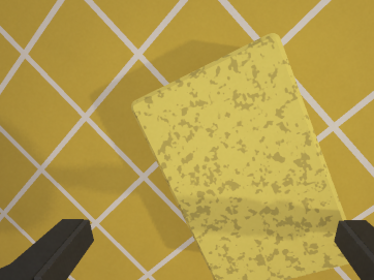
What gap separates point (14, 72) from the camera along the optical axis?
0.15 metres

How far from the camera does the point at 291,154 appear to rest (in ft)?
0.28

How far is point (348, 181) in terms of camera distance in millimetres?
107

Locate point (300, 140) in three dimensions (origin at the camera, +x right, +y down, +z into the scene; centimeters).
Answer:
(4.5, 0.0, 8.2)

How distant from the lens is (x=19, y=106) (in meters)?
0.15

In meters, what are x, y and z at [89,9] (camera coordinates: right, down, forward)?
(-0.050, -0.069, 0.130)

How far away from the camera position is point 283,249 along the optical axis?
0.298 feet

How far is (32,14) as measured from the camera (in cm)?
13.9

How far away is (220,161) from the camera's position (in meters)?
0.09

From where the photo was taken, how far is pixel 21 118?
15.3 centimetres

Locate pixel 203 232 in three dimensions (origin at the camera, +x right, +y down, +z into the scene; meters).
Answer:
(0.009, 0.043, 0.099)

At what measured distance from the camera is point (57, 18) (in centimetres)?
13.5
